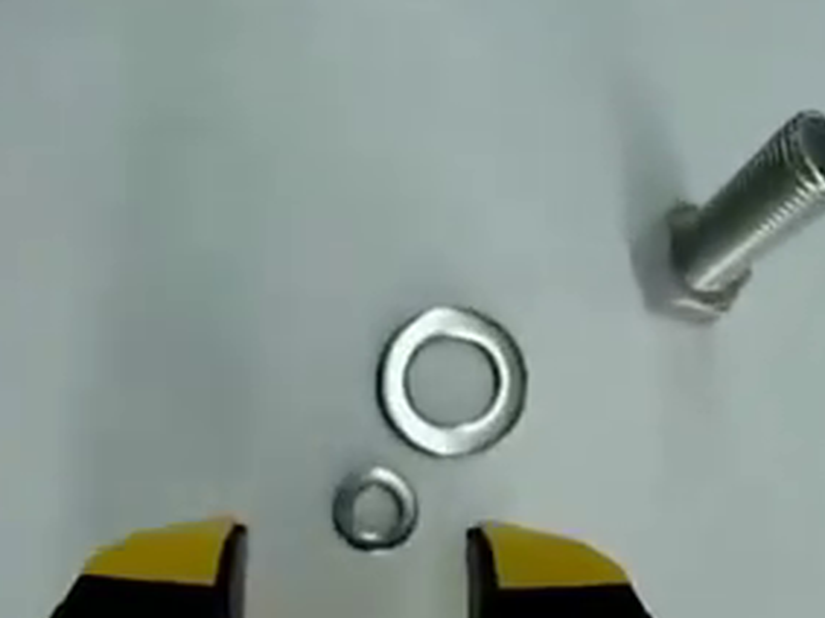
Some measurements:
Input: Which way along the image's horizontal axis does the grey threaded steel bolt need to go to meet the small silver steel washer @ column 377, row 511? Reply with left or right. Answer in JSON.
Output: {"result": "left"}
Input: Is the small silver steel washer @ column 377, row 511 over 0.8 cm across? Answer in JSON.
Output: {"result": true}
Input: Imagine someone sliding the grey threaded steel bolt over to the larger silver steel washer @ column 453, row 380. Right or left, in the image? Answer in JSON.
Output: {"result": "left"}
Input: As seen in the frame, should the grey threaded steel bolt be carried up or down to reach the larger silver steel washer @ column 453, row 380? Answer in JSON.
Output: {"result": "down"}
Input: To place the small silver steel washer @ column 377, row 511 at the larger silver steel washer @ column 453, row 380, would a person move it down or up in the picture? Answer in JSON.
Output: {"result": "up"}
